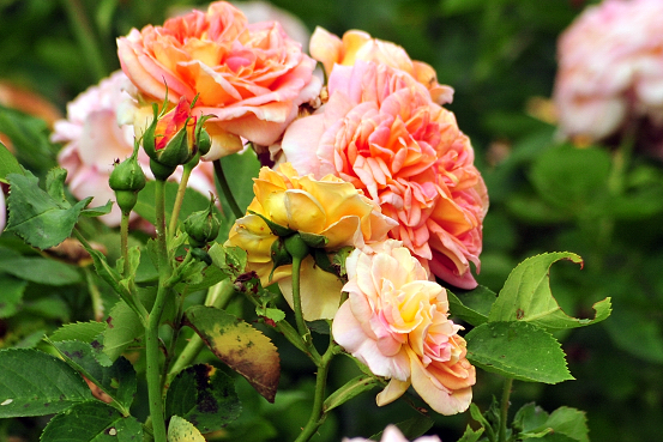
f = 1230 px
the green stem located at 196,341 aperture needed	0.5cm.
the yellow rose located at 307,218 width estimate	4.9cm.
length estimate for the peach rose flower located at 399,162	9.5cm.
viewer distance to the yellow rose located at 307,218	44.3cm.
